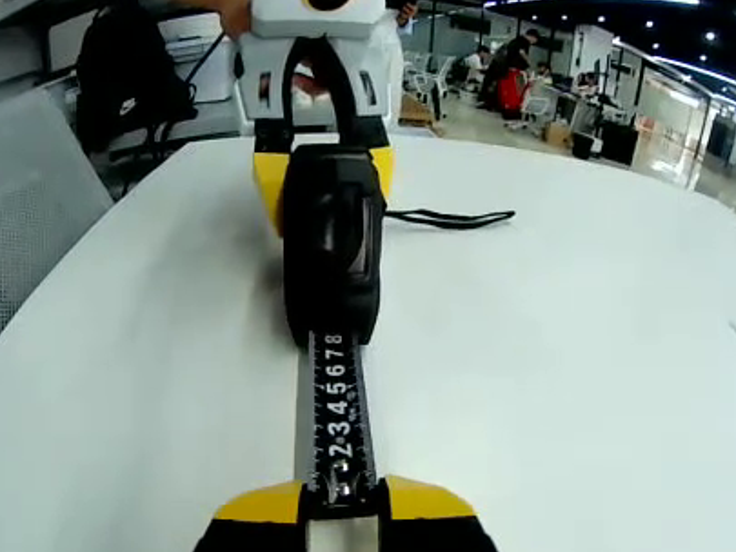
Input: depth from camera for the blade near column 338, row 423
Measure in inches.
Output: around 5 inches
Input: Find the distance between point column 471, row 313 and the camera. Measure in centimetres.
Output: around 22 centimetres
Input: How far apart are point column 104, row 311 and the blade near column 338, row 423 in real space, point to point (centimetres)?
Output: around 17 centimetres
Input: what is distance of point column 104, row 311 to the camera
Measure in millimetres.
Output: around 199 millimetres
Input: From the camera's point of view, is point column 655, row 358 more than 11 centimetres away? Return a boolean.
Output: true
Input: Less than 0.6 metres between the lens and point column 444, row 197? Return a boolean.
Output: true
